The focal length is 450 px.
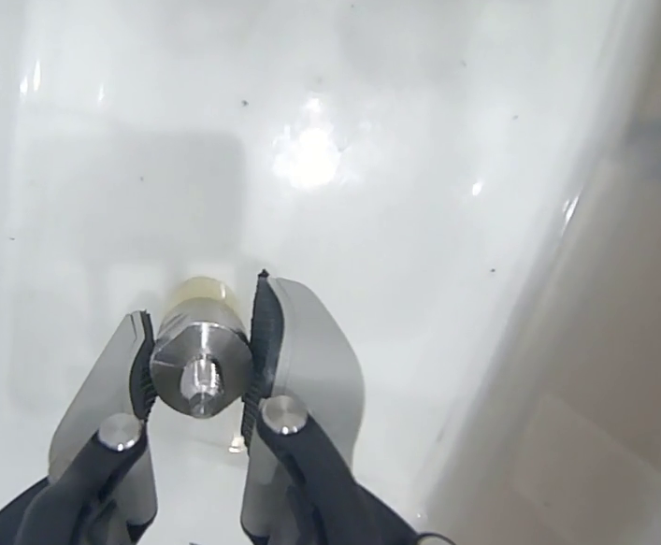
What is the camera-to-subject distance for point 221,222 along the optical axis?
14.0 cm

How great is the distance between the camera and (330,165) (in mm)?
142

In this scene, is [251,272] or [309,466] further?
[251,272]

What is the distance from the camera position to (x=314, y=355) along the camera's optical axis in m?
0.102

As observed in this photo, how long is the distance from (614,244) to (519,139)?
0.130 ft

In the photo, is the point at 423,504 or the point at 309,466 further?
the point at 423,504

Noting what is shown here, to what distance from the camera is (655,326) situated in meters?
0.122

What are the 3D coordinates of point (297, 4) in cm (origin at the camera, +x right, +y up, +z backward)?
(-1.0, 7.5, -13.1)

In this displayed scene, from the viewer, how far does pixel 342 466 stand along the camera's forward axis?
0.081 m

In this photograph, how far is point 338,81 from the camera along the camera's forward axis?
13.7 cm

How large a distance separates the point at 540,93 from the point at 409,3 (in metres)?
0.046

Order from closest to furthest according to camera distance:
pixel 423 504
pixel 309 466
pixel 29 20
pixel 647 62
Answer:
pixel 309 466 → pixel 29 20 → pixel 647 62 → pixel 423 504

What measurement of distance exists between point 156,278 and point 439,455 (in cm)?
12.1

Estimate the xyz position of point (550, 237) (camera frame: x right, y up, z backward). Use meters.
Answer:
(0.066, 0.010, -0.156)

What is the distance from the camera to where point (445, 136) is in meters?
0.145

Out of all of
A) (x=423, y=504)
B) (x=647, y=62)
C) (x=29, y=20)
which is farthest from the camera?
(x=423, y=504)

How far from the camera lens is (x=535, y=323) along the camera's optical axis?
158 millimetres

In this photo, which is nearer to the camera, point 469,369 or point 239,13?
point 239,13

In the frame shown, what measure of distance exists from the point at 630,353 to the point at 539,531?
2.18 inches

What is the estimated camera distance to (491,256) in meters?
0.155

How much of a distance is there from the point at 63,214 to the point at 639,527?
0.175 m

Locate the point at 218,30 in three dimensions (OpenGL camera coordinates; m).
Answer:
(-0.032, 0.069, -0.129)
